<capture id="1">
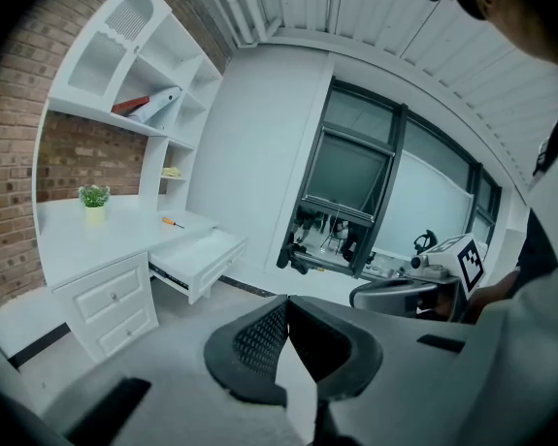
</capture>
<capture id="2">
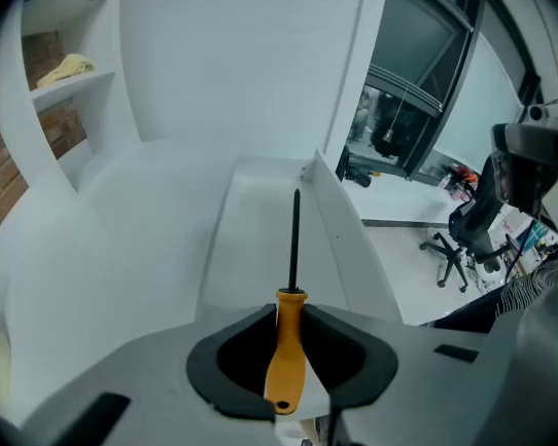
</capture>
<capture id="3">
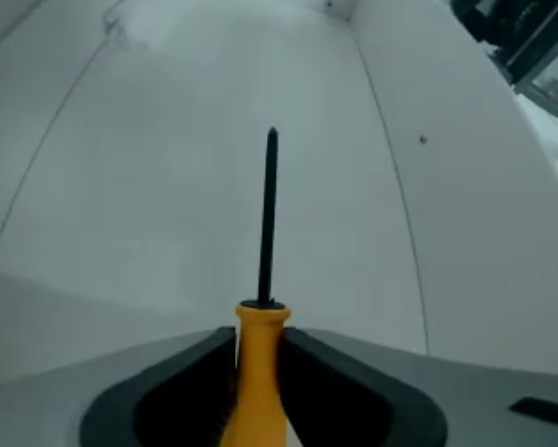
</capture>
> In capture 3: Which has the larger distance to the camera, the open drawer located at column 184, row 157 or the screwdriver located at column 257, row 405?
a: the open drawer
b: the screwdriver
a
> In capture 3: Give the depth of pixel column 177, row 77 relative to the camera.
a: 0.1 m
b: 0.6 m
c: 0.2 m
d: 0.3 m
c
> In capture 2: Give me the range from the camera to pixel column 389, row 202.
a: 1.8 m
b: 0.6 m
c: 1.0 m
c
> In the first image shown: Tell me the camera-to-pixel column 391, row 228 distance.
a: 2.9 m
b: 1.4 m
b
